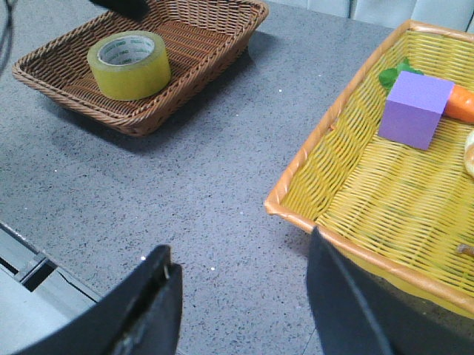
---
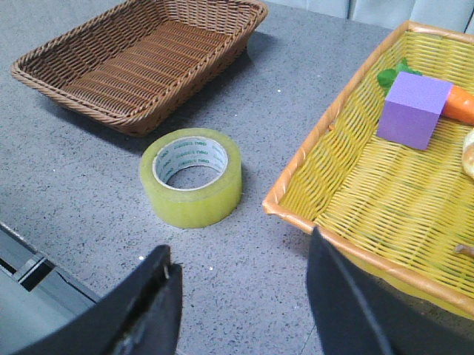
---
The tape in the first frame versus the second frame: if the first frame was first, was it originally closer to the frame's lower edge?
No
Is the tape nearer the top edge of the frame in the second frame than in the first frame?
No
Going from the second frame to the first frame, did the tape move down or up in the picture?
Up
